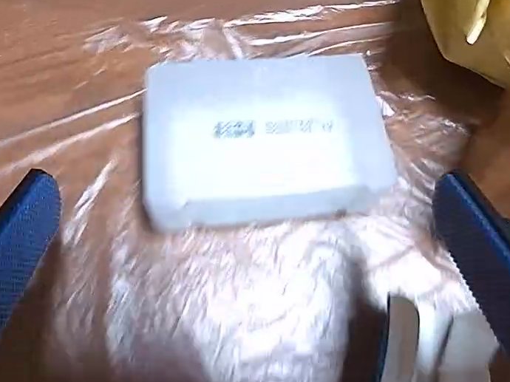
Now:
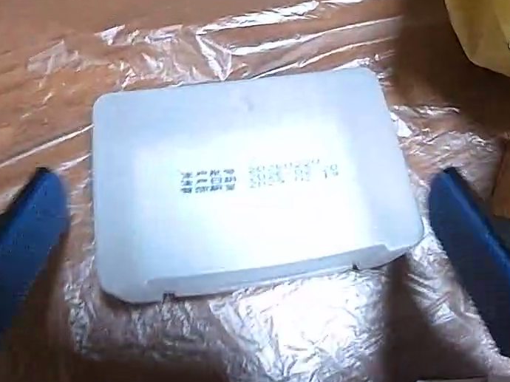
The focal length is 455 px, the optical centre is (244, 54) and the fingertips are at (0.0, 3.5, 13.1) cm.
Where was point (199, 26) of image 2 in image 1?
[226, 21]
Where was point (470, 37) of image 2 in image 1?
[442, 37]
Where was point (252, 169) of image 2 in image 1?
[268, 123]
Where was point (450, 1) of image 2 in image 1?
[427, 8]
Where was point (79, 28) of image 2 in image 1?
[127, 17]
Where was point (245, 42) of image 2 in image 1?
[263, 35]
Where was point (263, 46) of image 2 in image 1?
[277, 39]
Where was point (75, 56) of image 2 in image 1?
[124, 39]
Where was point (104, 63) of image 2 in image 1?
[148, 46]
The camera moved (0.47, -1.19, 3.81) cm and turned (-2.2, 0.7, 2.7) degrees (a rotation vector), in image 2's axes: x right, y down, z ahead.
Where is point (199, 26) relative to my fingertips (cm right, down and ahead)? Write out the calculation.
Match in image 1: (226, 21)
Lens distortion: small
With the camera's turn undone = (226, 21) rotated by (2.2, -0.7, -2.7) degrees = (218, 4)
Parallax in y = 4 - 26 = -22 px
Pixels from centre = 4 - 54 = -50 px
Depth = (focal length × move down - pixels from centre × move ahead) / parallax = (455 × (-1.19) - (-50) × 3.81) / (-22) = (-541.45 - (-190.5)) / (-22) = -350.95 / (-22) = 16.0 cm
Right of the camera = (x - centre x) × depth / focal length = (199 - 244) × 16.0 / 455 = -1.6 cm
Down from the camera = (y - centre y) × depth / focal length = (26 - 54) × 16.0 / 455 = -1.0 cm
From the fingertips = (right, down, depth) - fingertips = (-1.6, -1.0, 16.0) - (0.0, 3.5, 13.1) = (-1.6, -4.5, 2.9) cm
Would the fingertips close on that exact spot? no
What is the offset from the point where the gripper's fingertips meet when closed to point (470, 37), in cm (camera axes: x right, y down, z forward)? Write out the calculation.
Match in image 1: (442, 37)
Lens distortion: noticeable, but triangulation still works here
With the camera's turn undone = (442, 37) rotated by (2.2, -0.7, -2.7) degrees = (434, 10)
Parallax in x = 434 - 470 = -36 px
Pixels from centre = 434 - 244 = 190 px
Depth = (focal length × move right - pixels from centre × move ahead) / parallax = (455 × 0.47 - 190 × 3.81) / (-36) = (213.85 - 723.9) / (-36) = -510.05 / (-36) = 14.2 cm
Right of the camera ≈ 7.7 cm
Down from the camera ≈ -0.6 cm
From the fingertips = (right, down, depth) - fingertips = (7.7, -0.6, 14.2) - (0.0, 3.5, 13.1) = (7.7, -4.1, 1.1) cm
Would the fingertips close on that exact spot? no
